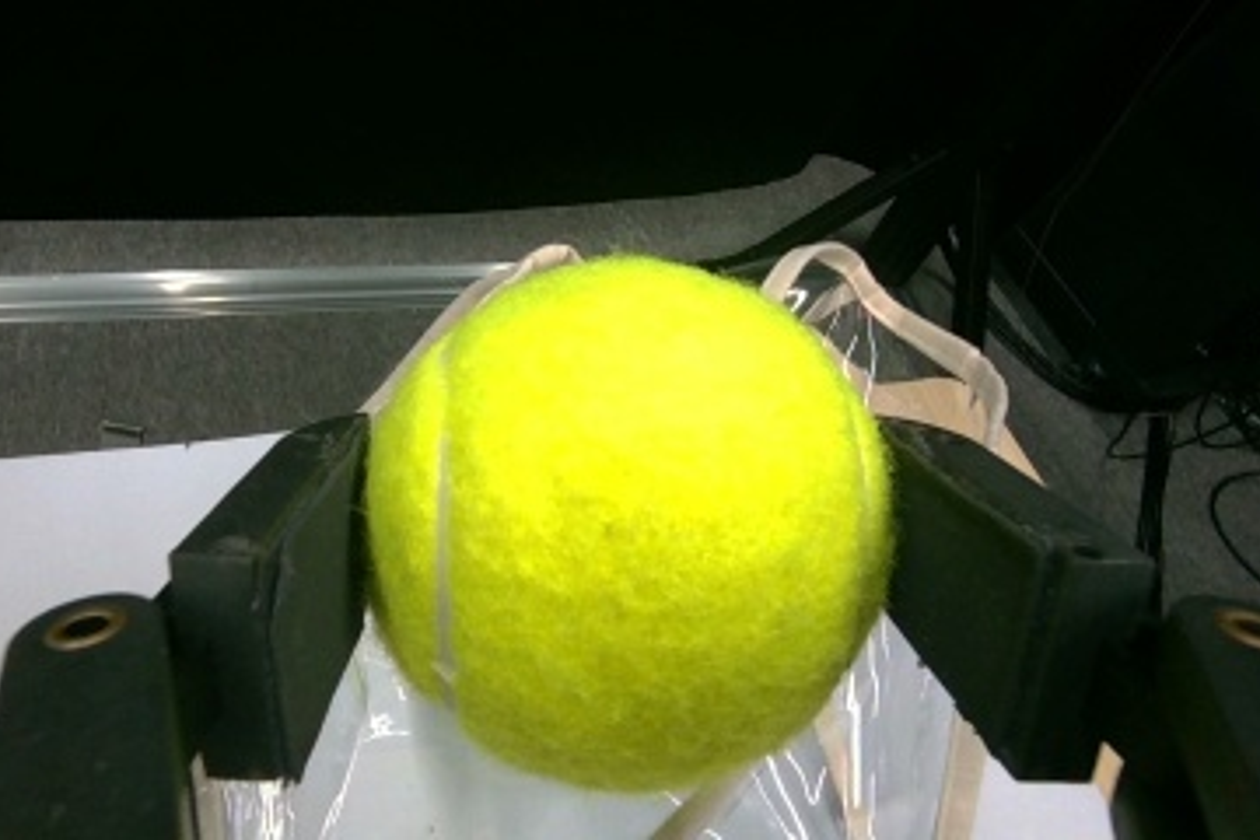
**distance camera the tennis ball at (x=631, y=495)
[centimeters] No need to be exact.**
Maybe 7 centimeters.

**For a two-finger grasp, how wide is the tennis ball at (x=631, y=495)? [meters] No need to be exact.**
About 0.06 meters.

